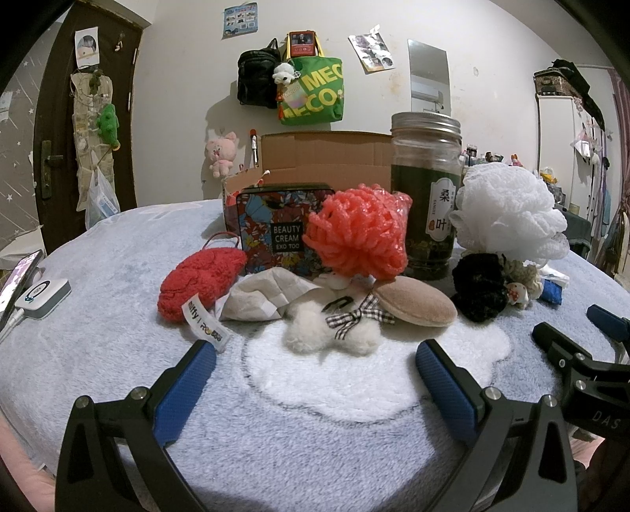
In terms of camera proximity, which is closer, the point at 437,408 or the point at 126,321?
the point at 437,408

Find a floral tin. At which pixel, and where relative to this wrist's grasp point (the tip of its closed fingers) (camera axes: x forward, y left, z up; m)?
(275, 232), offset (0.038, 0.028, 0.063)

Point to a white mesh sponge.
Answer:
(508, 213)

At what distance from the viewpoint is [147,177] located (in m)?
1.112

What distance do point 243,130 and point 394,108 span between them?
853mm

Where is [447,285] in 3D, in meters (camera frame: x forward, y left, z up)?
(0.169, -0.103, -0.010)

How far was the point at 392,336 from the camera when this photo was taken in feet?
0.403

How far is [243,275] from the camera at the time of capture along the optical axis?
18.0 centimetres

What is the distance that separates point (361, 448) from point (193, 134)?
1.462 m

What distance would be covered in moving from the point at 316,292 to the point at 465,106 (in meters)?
1.739

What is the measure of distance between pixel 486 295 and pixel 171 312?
18.8cm

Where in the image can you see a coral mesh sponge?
(360, 238)

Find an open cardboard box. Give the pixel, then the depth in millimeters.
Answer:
(323, 166), 461 millimeters

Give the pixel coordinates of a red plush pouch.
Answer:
(198,284)

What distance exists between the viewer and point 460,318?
0.435 ft

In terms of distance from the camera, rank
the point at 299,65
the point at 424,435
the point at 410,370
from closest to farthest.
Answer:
the point at 424,435, the point at 410,370, the point at 299,65

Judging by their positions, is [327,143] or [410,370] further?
[327,143]

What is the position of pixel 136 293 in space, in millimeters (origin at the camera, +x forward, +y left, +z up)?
(155, 144, -16)

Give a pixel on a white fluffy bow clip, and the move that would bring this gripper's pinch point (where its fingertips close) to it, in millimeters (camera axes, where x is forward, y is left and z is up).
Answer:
(335,329), offset (-14, -10, 7)

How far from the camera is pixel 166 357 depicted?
10.3cm

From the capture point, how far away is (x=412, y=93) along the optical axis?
1.042 metres

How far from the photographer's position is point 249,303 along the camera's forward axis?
12.6 cm

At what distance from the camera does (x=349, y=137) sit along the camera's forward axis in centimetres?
43.6
